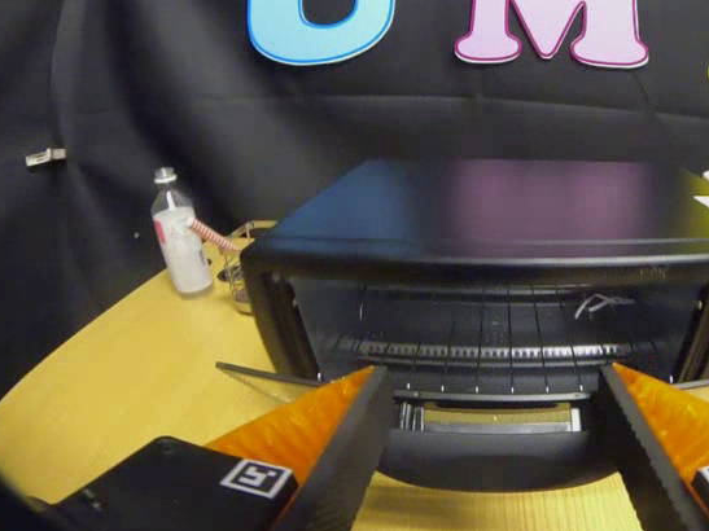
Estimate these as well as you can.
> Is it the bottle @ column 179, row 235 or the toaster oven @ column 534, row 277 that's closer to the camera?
It looks like the toaster oven is nearer.
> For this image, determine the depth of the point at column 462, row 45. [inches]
The point at column 462, row 45 sits about 24.3 in away.
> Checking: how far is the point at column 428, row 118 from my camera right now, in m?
About 0.686 m from the camera.
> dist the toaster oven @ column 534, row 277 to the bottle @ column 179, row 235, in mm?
Straight line: 461 mm.
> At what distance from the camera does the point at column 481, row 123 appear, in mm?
Depth: 673 mm.
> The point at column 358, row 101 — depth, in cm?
Maybe 69.5 cm.
